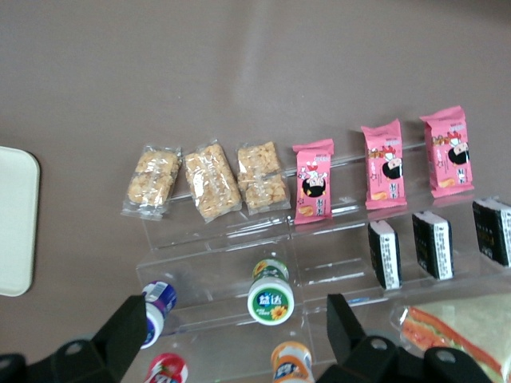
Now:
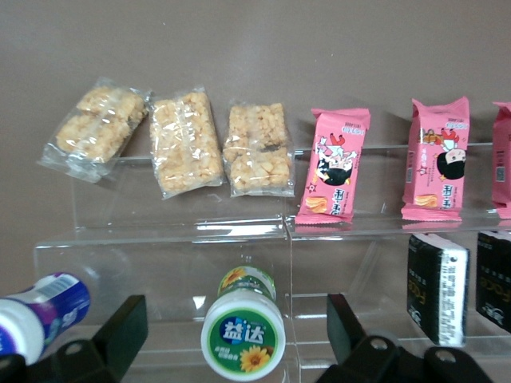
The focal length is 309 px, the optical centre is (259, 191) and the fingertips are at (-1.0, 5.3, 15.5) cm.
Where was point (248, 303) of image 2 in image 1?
[270, 284]
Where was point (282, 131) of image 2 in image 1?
[275, 163]
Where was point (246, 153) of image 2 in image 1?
[254, 184]
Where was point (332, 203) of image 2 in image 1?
[316, 209]
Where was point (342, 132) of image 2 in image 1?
[315, 161]
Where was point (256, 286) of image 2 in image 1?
[274, 273]
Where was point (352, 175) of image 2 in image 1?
[326, 189]
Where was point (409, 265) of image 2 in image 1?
[368, 242]
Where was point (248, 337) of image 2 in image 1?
[273, 301]
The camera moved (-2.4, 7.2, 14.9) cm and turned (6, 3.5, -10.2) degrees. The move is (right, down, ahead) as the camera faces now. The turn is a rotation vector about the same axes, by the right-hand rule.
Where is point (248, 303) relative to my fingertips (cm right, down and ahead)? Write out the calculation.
In image 1: (270, 284)
Lens distortion: small
With the camera's turn undone = (270, 284) rotated by (-6, -3.5, 10.2) degrees = (231, 319)
Shift in x = 231 - 248 = -17 px
Pixels from centre = 231 - 259 = -28 px
Depth = (focal length * move right - pixels from centre * move ahead) / shift = (309 * (-2.4) - (-28) * 14.9) / (-17) = (-741.6 - (-417.2)) / (-17) = -324.4 / (-17) = 19.1 cm
Right of the camera = (x - centre x) * depth / focal length = (248 - 259) * 19.1 / 309 = -0.7 cm
Down from the camera = (y - centre y) * depth / focal length = (303 - 191) * 19.1 / 309 = 6.9 cm
From the fingertips = (right, down, depth) - fingertips = (-0.7, 6.9, 19.1) - (-1.0, 5.3, 15.5) = (0.3, 1.6, 3.6) cm
Between the fingers? no
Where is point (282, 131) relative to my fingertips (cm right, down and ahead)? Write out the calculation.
In image 1: (275, 163)
Lens distortion: small
With the camera's turn undone = (275, 163) rotated by (-6, -3.5, 10.2) degrees = (258, 197)
Shift in y = 197 - 131 = 66 px
Pixels from centre = 197 - 191 = 6 px
Depth = (focal length * move down - pixels from centre * move ahead) / shift = (309 * 7.2 - 6 * 14.9) / 66 = (2224.8 - 89.4) / 66 = 2135.4 / 66 = 32.4 cm
Right of the camera = (x - centre x) * depth / focal length = (282 - 259) * 32.4 / 309 = 2.4 cm
Down from the camera = (y - centre y) * depth / focal length = (131 - 191) * 32.4 / 309 = -6.3 cm
From the fingertips = (right, down, depth) - fingertips = (2.4, -6.3, 32.4) - (-1.0, 5.3, 15.5) = (3.4, -11.6, 16.9) cm
Between the fingers? no
